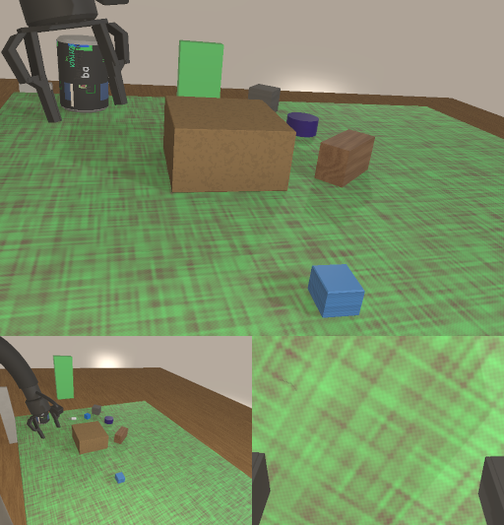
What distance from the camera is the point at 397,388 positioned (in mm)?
186

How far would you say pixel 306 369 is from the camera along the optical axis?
0.188 meters

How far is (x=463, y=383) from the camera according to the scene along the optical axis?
0.593 feet

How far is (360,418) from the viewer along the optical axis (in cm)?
19.3

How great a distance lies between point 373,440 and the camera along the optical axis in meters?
0.197
